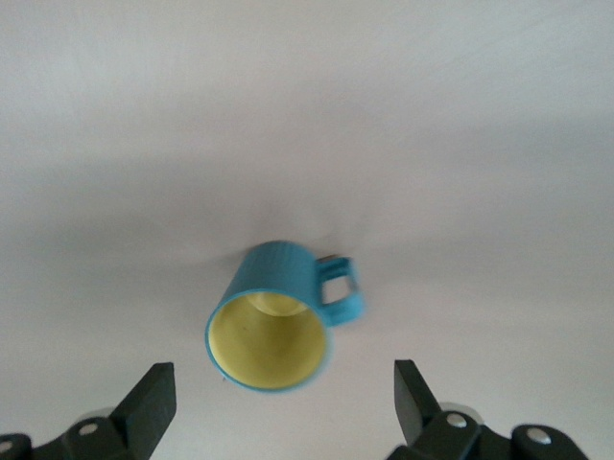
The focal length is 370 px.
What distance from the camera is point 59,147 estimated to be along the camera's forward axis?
0.305 m

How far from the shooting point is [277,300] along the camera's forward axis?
0.329 m

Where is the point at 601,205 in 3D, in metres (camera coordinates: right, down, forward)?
(0.243, -0.022, 0.306)

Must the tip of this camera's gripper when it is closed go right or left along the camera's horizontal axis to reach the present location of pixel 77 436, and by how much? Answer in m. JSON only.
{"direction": "left", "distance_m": 0.052}

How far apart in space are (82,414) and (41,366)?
0.070 meters

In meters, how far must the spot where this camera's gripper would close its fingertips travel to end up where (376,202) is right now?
0.180

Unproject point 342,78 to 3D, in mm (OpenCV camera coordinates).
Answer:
(25, -115, 278)

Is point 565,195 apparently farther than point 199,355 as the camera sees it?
No

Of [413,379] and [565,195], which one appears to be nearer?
[413,379]

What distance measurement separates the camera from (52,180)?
31.4cm

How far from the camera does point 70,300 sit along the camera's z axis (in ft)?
1.158

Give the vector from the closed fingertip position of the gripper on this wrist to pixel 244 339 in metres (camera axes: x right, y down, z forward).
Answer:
(-0.041, 0.027, 0.133)

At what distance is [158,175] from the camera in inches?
12.17

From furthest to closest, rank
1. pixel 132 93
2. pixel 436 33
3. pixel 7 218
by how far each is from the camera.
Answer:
pixel 7 218
pixel 132 93
pixel 436 33

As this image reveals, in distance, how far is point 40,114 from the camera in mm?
297

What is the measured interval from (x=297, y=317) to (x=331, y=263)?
0.184ft

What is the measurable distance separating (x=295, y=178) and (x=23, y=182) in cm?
23.4

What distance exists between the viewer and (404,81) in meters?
0.277

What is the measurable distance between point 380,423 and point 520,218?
0.816 ft

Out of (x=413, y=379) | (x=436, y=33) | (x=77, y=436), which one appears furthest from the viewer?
(x=436, y=33)

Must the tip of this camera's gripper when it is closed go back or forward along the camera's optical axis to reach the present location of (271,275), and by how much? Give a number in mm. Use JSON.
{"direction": "forward", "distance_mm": 101}

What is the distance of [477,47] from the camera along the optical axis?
10.70 inches

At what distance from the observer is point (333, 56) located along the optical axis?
0.274 meters

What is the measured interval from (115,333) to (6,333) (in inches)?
4.39

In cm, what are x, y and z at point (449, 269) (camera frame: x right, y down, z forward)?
(12.4, 3.4, 32.9)

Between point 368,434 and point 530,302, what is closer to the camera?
point 530,302

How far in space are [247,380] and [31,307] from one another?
0.244 m
